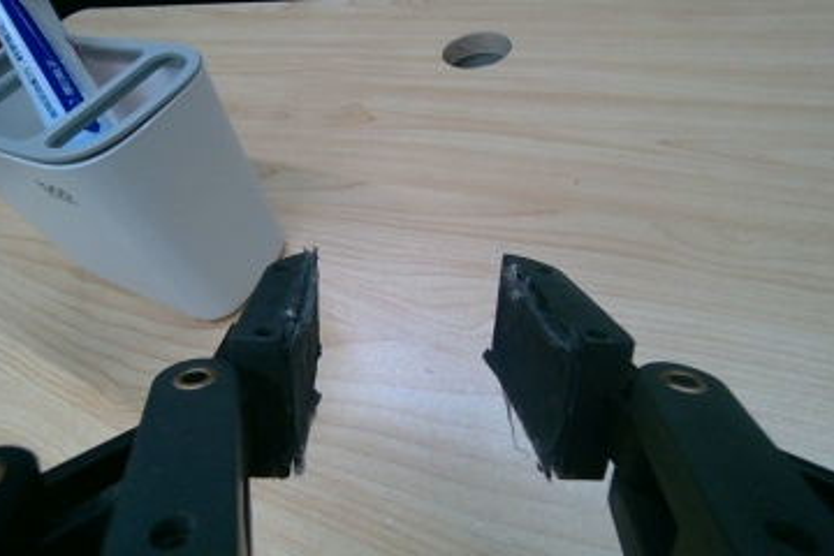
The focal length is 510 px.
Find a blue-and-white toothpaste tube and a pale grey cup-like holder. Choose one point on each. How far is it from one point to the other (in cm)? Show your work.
Blue-and-white toothpaste tube: at (59, 86), depth ≈ 21.5 cm
Pale grey cup-like holder: at (142, 193), depth ≈ 19.5 cm
Gap across the image ≈ 6.7 cm
Depth gap = 21.5 - 19.5 = 2.0 cm
Straight-line distance = √(gap across the image² + depth gap²) = √(6.7² + 2.0²) = 7.0 cm
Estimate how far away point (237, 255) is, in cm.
24.7
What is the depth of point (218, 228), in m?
0.231
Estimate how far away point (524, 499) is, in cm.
18.1
